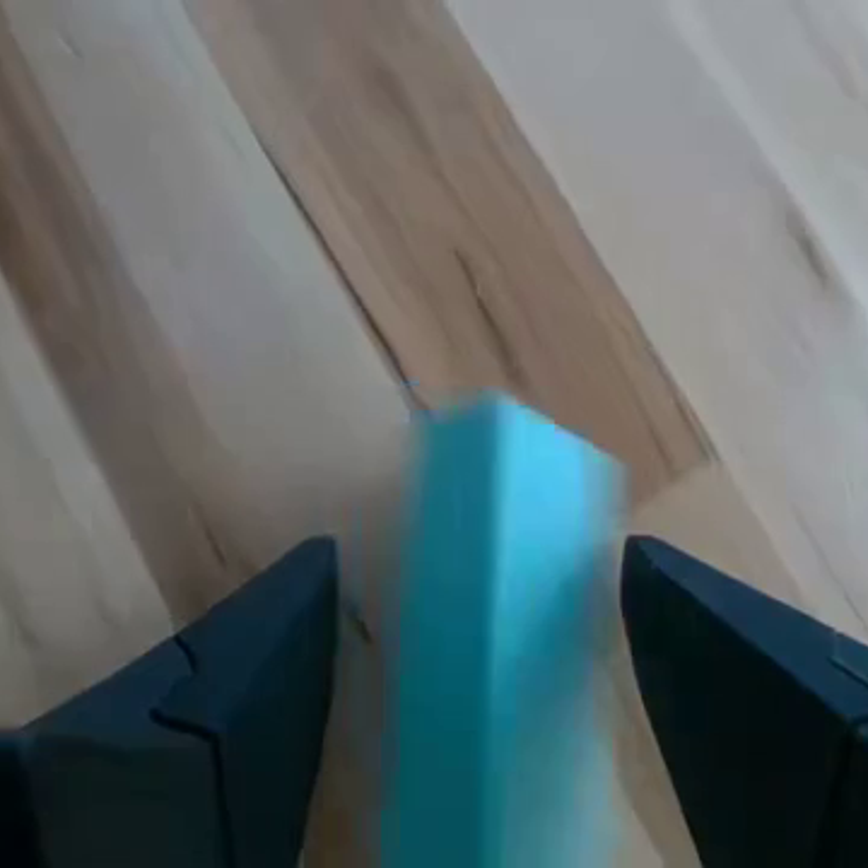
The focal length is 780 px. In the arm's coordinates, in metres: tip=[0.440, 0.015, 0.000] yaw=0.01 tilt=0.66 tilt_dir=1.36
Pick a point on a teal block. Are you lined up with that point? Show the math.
Teal block: pixel (500, 601)
Where the gripper would land, going straight down: (491, 570)
Offset right in the picture ≈ -0.001 m
Offset up in the picture ≈ -0.005 m
Picture right, in the arm's axes = (cos(yaw), sin(yaw)) = (cos(0.01), sin(0.01)) = (1.000, 0.010)
Picture up, in the arm's axes = (-sin(yaw), cos(yaw)) = (-0.010, 1.000)
Move = offset right * picture right + offset up * picture up = -0.001 * (1.000, 0.010) + (-0.005) * (-0.010, 1.000) = (-0.001, -0.005) m
Goal = tip + move = (0.440, 0.015) + (-0.001, -0.005) = (0.439, 0.010) m
Length of the move = sqrt((-0.001)^2 + (-0.005)^2) = 0.005 m
Lined up (within 0.02 m)? 0.005 < 0.02, so yes
